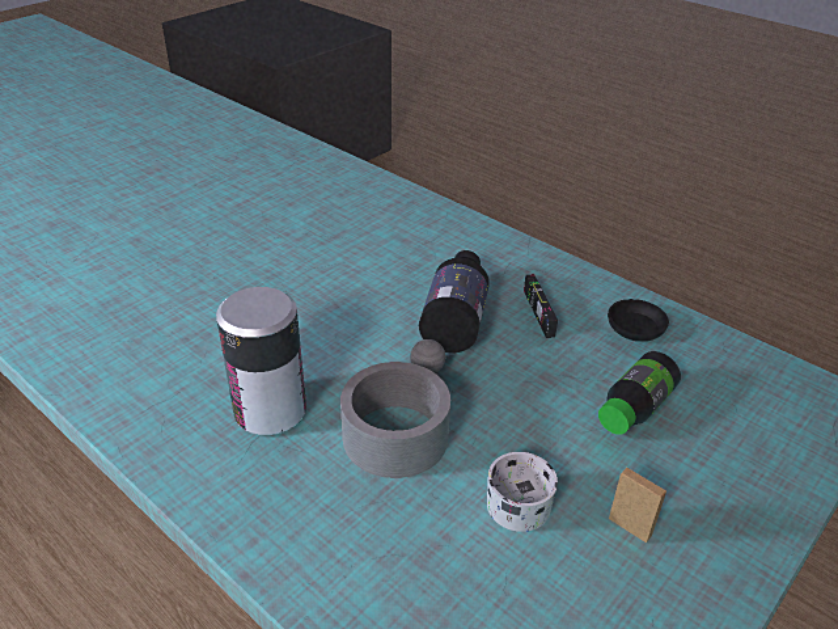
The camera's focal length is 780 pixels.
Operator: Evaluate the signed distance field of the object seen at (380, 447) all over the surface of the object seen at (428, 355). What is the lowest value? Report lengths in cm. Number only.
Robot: 3.0
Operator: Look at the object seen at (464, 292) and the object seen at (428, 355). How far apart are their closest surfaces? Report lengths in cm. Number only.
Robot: 1.3
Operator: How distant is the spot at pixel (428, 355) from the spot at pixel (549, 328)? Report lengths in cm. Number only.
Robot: 14.1
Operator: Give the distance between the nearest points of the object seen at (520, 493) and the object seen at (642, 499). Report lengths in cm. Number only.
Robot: 4.5
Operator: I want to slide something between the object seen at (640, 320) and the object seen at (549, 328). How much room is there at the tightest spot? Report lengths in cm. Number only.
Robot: 5.8
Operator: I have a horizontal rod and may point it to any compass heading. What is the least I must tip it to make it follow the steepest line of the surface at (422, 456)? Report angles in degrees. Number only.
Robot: 90
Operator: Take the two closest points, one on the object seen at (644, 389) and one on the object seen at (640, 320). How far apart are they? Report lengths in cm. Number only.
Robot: 4.7
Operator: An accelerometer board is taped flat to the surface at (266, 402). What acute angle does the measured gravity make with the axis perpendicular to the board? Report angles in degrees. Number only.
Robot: 90
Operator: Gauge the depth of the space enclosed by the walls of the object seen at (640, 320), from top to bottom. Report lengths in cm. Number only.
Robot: 1.2
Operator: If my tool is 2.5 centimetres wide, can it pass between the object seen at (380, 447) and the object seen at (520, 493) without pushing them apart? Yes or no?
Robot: yes
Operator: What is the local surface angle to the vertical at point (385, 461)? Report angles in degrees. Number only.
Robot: 0
